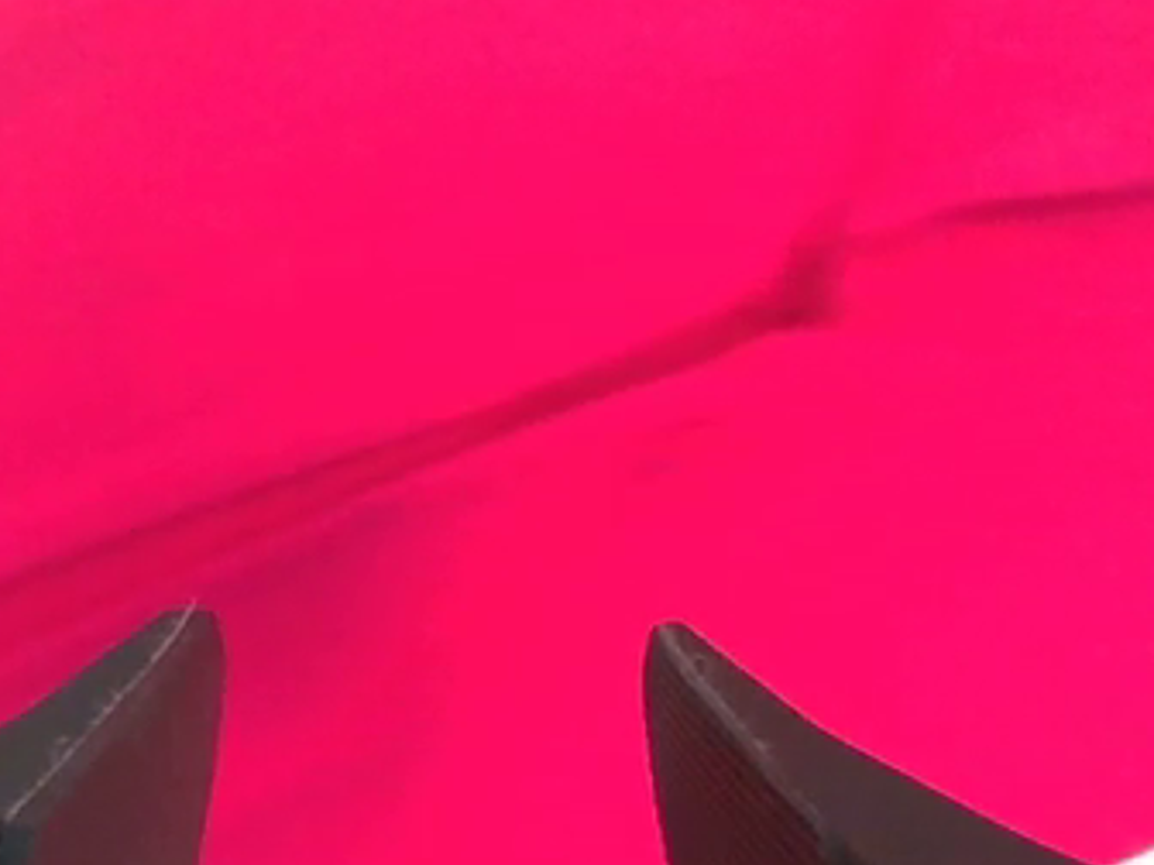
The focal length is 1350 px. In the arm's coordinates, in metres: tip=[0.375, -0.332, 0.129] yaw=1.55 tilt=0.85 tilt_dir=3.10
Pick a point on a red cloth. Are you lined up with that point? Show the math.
Red cloth: at (884, 180)
Spot straight below the gripper: (414, 565)
Error right in the picture ≈ 0.085 m
Error up in the picture ≈ 0.072 m
Picture right, in the arm's axes = (cos(yaw), sin(yaw)) = (cos(1.55), sin(1.55)) = (0.021, 1.000)
Picture up, in the arm's axes = (-sin(yaw), cos(yaw)) = (-1.000, 0.021)
Move = error right × picture right + error up × picture up = 0.085 × (0.021, 1.000) + 0.072 × (-1.000, 0.021) = (-0.070, 0.087) m
Target = tip + move = (0.375, -0.332) + (-0.070, 0.087) = (0.305, -0.245) m
Length of the move = √((-0.070)² + 0.087²) = 0.112 m
Lined up (within 0.02 m)? 0.112 ≥ 0.02, so no
